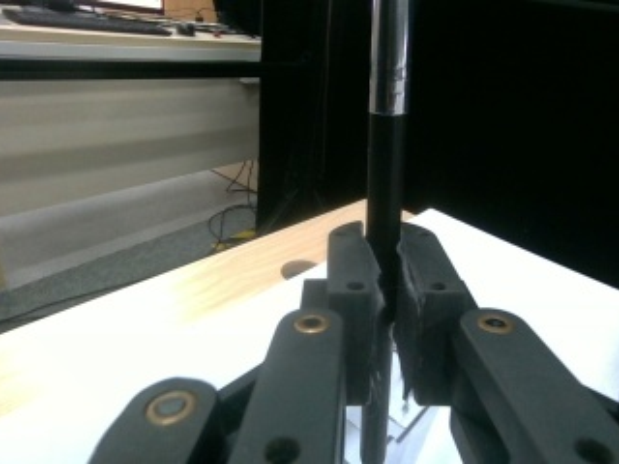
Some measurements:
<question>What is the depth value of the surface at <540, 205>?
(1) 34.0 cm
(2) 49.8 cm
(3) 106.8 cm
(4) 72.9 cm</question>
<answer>3</answer>
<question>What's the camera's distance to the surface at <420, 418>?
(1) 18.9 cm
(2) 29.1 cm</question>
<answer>1</answer>
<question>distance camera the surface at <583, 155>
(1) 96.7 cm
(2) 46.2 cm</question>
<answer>1</answer>
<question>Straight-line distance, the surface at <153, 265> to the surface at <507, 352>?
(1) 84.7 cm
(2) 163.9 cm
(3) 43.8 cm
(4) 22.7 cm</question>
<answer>2</answer>
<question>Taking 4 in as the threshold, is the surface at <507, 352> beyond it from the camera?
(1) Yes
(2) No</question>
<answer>2</answer>
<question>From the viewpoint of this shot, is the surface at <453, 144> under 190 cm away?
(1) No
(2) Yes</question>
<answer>2</answer>
